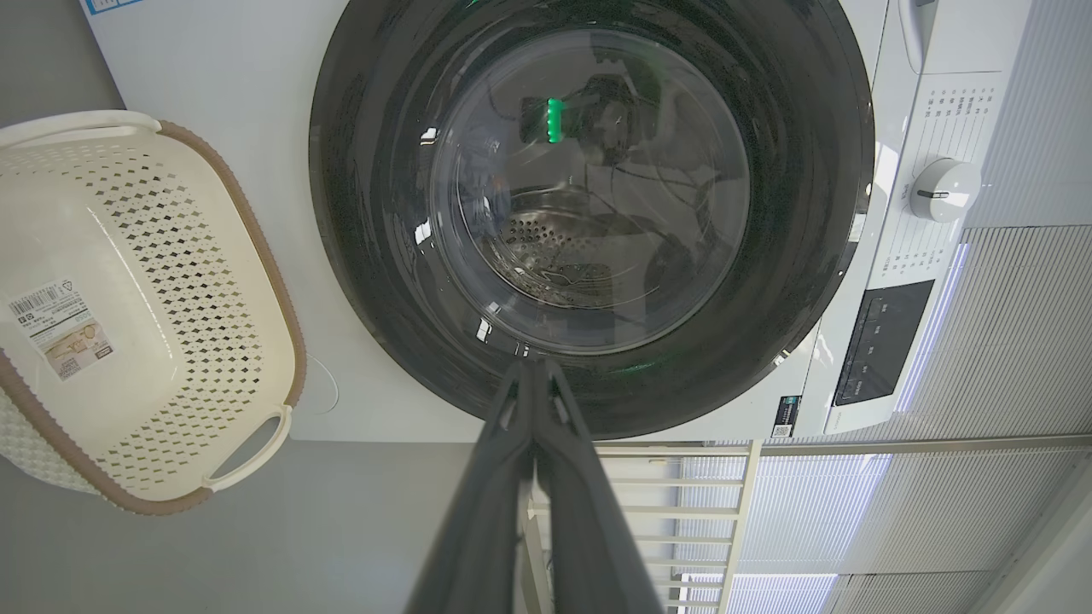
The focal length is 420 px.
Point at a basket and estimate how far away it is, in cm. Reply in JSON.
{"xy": [171, 257], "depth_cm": 39.0}
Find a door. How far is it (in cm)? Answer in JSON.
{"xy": [368, 212], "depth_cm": 35.1}
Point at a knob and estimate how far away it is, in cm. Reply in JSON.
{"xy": [943, 189], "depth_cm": 31.6}
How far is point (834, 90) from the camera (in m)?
0.27
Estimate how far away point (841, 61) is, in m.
0.26
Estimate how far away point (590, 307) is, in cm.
43.1
